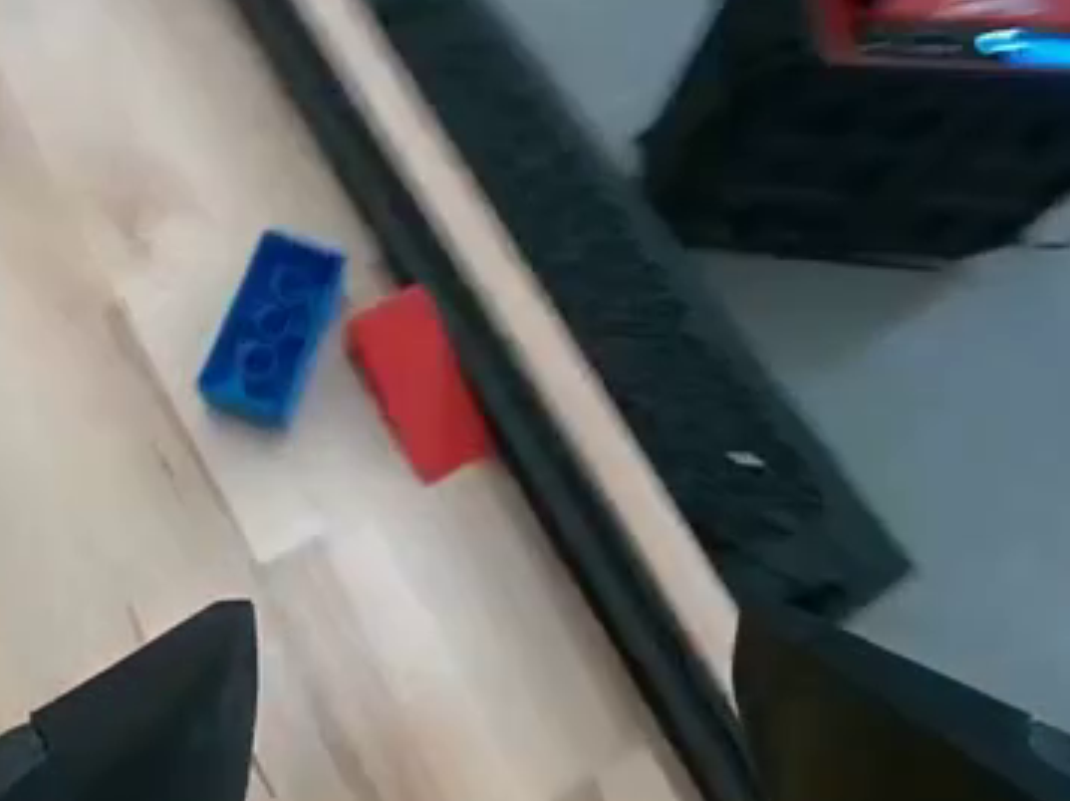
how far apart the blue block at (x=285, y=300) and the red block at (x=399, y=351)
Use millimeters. 44
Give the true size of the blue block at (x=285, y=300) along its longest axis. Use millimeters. 67
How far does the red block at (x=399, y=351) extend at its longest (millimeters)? 63
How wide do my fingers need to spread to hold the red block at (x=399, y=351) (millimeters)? 30
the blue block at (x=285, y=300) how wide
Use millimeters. 32
